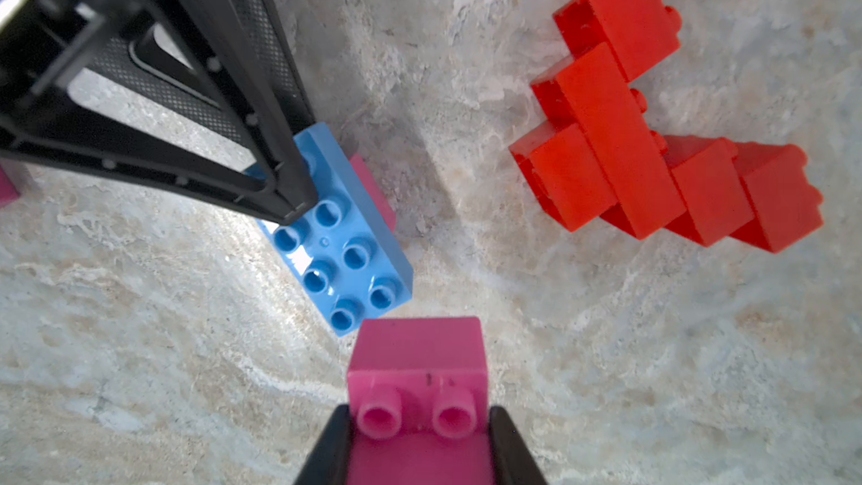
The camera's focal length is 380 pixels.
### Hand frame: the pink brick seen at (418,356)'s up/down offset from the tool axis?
up 0.8 in

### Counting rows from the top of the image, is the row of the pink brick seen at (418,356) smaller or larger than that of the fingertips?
smaller

